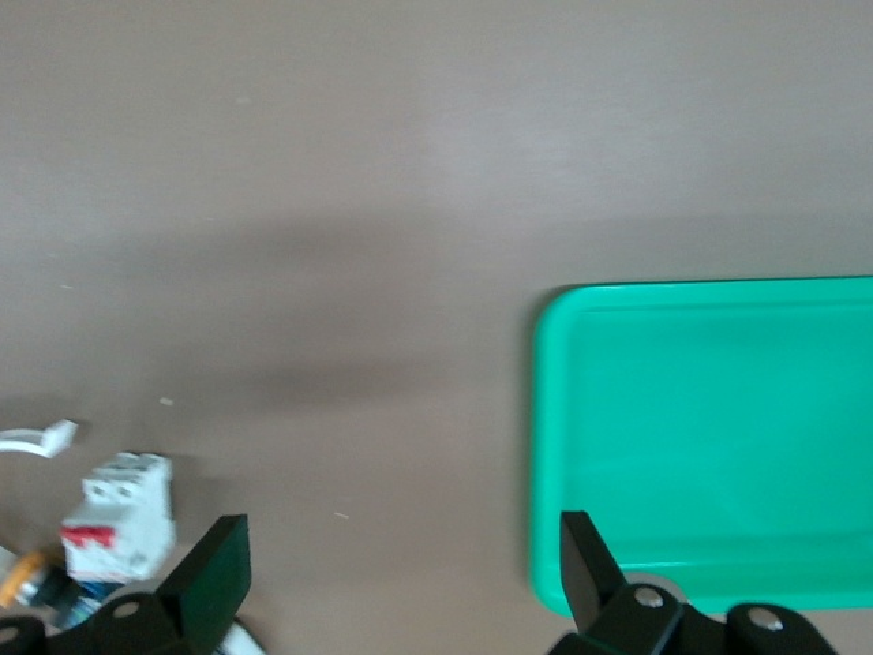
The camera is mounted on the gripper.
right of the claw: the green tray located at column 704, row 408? Yes
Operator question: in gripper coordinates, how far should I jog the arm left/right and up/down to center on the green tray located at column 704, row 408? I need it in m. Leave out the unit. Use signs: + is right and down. 0.213, 0.027
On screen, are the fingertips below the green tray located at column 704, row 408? Yes
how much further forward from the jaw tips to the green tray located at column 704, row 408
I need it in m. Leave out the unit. 0.230
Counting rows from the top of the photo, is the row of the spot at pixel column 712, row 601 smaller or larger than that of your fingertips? Larger
